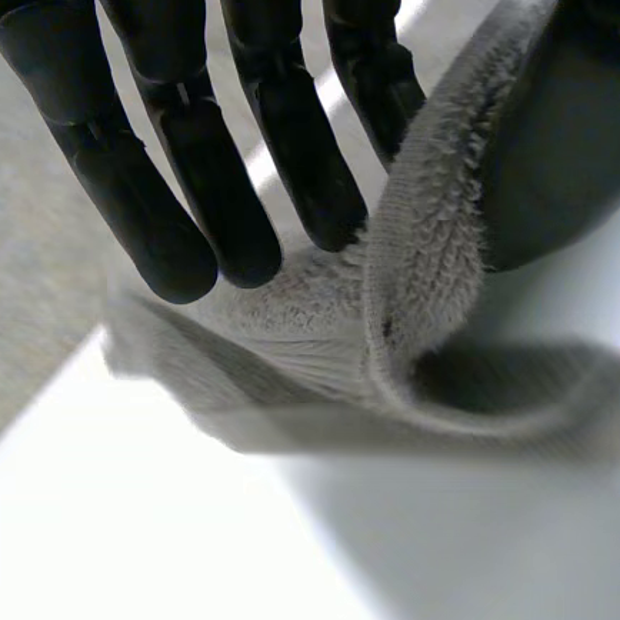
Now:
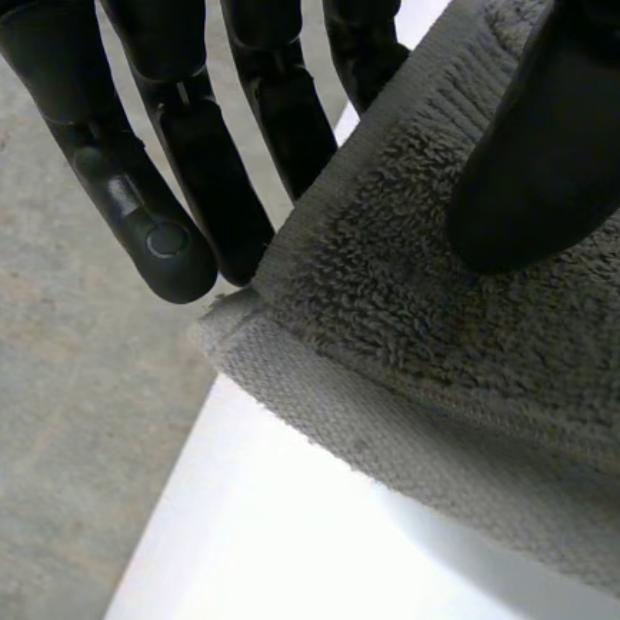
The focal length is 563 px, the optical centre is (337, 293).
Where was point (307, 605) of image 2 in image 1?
[97, 490]
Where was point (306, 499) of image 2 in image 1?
[129, 415]
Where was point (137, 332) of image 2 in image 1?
[49, 251]
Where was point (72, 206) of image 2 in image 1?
[18, 123]
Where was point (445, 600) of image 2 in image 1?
[176, 491]
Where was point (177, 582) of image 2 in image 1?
[17, 469]
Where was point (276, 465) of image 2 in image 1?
[121, 387]
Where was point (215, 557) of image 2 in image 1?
[51, 452]
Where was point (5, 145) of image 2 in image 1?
out of view
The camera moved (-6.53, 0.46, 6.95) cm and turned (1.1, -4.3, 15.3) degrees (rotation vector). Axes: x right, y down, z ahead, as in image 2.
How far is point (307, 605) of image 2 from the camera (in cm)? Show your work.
Match in image 1: (97, 490)
Lens distortion: small
Without the rotation = (97, 490) rotated by (-1.1, 4.3, -15.3) degrees = (203, 547)
Parallax in x = 203 - 307 = -104 px
Pixels from centre = 203 - 337 = -134 px
Depth = (focal length · move right - pixels from centre · move ahead) / parallax = (563 · (-6.53) - (-134) · 6.95) / (-104) = (-3676.39 - (-931.3)) / (-104) = -2745.09 / (-104) = 26.4 cm
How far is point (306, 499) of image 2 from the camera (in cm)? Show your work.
Match in image 1: (129, 415)
Lens distortion: small
Without the rotation = (129, 415) rotated by (-1.1, 4.3, -15.3) degrees = (214, 468)
Parallax in x = 214 - 306 = -92 px
Pixels from centre = 214 - 337 = -123 px
Depth = (focal length · move right - pixels from centre · move ahead) / parallax = (563 · (-6.53) - (-123) · 6.95) / (-92) = (-3676.39 - (-854.85)) / (-92) = -2821.54 / (-92) = 30.7 cm
